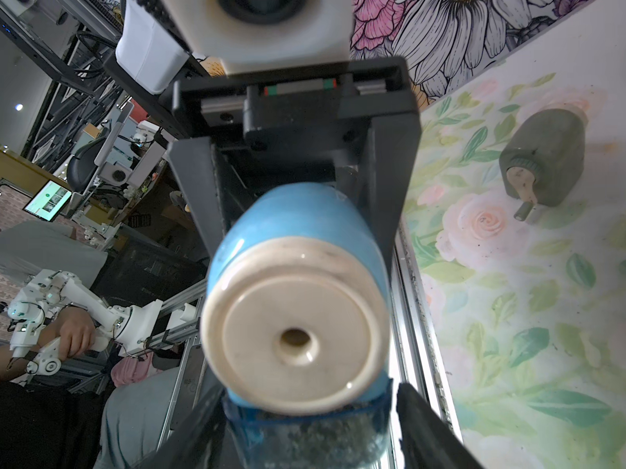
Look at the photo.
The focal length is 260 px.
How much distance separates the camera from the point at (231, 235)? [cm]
7.9 cm

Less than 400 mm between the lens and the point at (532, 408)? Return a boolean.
True

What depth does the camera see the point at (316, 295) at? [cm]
6.2 cm

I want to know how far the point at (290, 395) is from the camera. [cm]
7.0 cm

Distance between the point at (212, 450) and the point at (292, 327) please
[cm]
4.8 cm

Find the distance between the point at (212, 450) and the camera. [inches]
3.0 in

